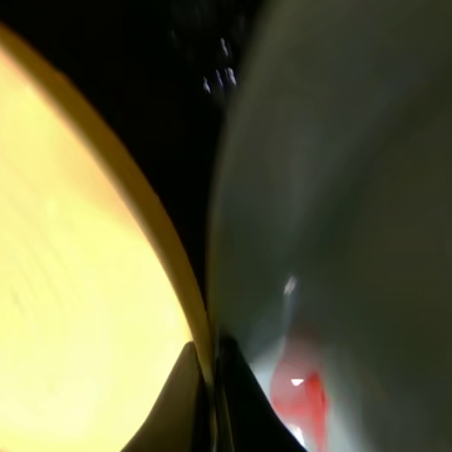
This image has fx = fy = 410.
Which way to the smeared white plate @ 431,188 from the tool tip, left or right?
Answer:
I'm going with right.
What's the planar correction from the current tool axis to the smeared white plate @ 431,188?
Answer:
Move 48 millimeters right and 43 millimeters up.
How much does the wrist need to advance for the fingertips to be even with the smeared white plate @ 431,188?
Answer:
Roughly 8 millimeters ahead of the tips.
